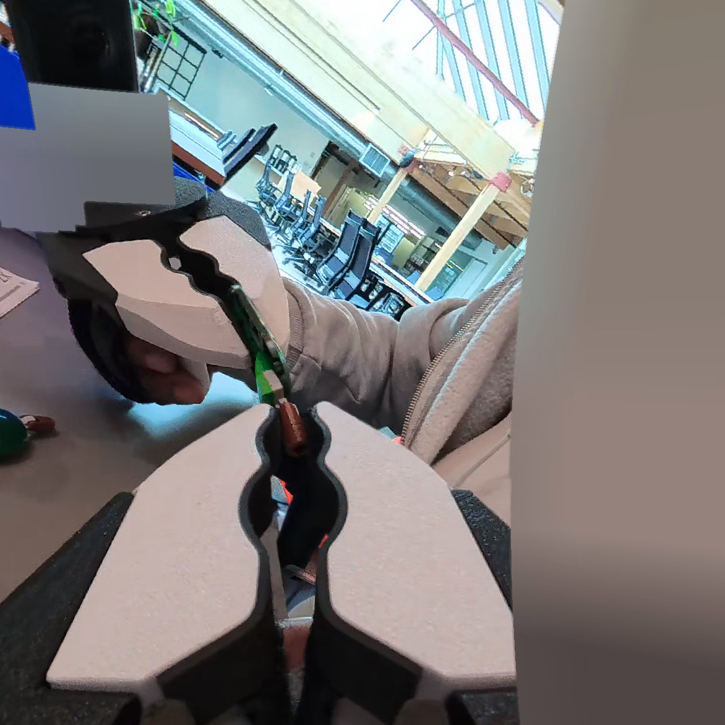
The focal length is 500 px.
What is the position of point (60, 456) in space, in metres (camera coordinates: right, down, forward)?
(-0.137, 0.042, 0.205)

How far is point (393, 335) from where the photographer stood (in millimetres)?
440

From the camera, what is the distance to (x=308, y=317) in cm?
38.0

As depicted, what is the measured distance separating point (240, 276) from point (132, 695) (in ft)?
0.503

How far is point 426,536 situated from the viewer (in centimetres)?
8.3

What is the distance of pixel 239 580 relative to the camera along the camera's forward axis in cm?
7.1

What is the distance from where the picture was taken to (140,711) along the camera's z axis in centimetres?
5.2

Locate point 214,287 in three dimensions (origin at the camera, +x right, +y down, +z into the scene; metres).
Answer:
(-0.061, -0.029, 0.202)

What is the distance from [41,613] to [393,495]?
0.201ft

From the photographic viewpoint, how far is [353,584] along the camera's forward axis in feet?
0.237

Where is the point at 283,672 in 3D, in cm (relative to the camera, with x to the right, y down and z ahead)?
(-3.0, 11.9, 17.1)

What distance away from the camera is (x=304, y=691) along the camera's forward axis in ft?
0.552

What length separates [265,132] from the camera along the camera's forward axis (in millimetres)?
2252

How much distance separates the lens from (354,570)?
0.075 m
